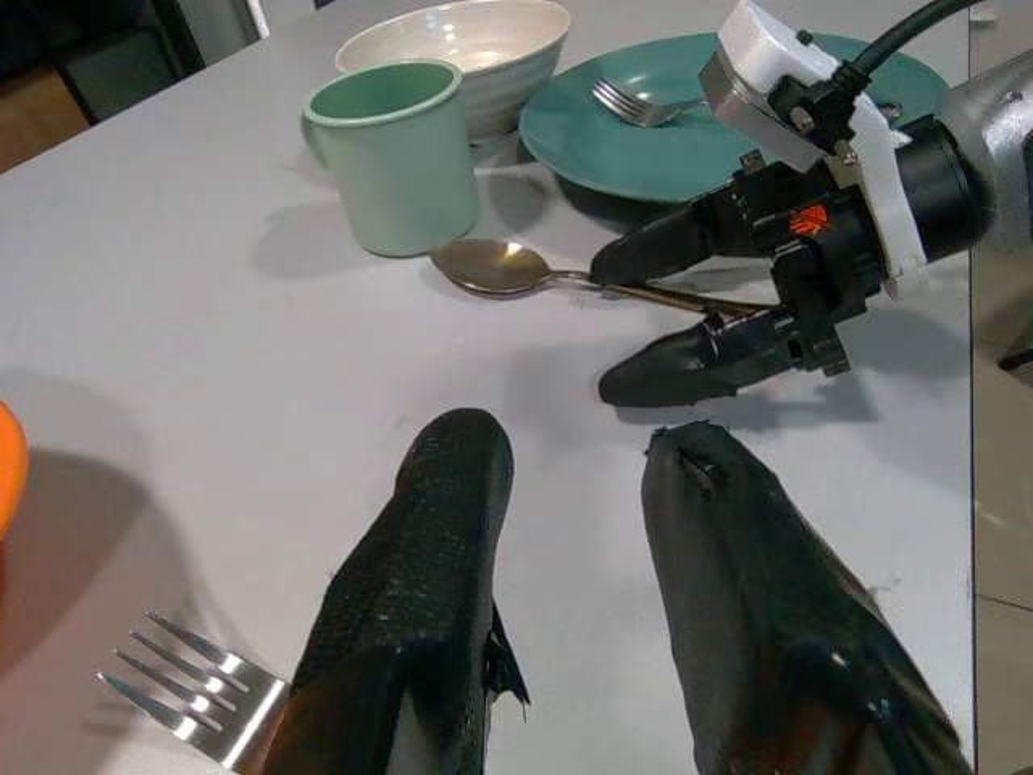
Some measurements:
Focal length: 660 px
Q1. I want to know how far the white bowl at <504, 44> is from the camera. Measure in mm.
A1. I'd say 484mm.

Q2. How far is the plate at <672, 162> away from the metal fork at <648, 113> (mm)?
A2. Roughly 58mm.

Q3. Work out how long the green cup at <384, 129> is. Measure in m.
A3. Roughly 0.107m at its longest.

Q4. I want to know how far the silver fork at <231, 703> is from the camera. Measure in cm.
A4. Maybe 19.7cm.

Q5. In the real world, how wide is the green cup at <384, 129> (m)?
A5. It measures about 0.075m.

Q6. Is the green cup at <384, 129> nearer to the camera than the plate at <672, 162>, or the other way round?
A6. The green cup, I think.

